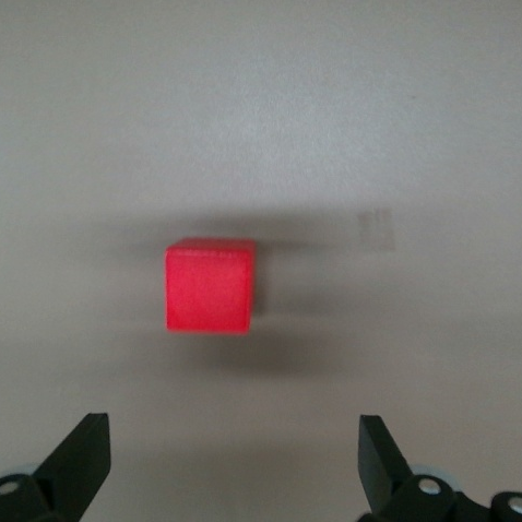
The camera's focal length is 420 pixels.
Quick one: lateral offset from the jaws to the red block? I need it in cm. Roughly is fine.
Left by 2 cm
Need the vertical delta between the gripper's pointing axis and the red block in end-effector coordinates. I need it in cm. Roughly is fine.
Up by 5 cm
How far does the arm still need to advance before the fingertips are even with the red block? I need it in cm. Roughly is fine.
9 cm
